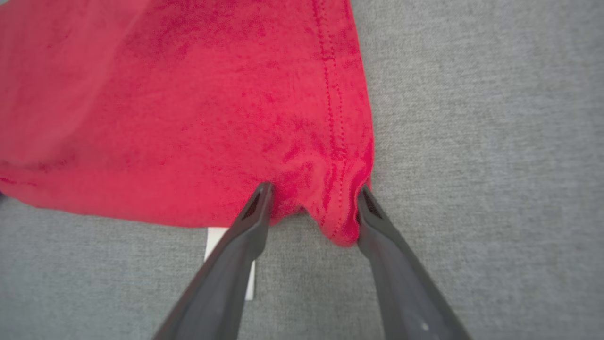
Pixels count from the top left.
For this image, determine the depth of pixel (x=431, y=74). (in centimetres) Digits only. 10.4
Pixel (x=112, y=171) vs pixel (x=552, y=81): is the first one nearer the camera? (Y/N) N.
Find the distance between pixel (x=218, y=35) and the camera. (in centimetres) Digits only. 12.4
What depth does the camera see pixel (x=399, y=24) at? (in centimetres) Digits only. 11.6
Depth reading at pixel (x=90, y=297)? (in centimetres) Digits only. 11.8
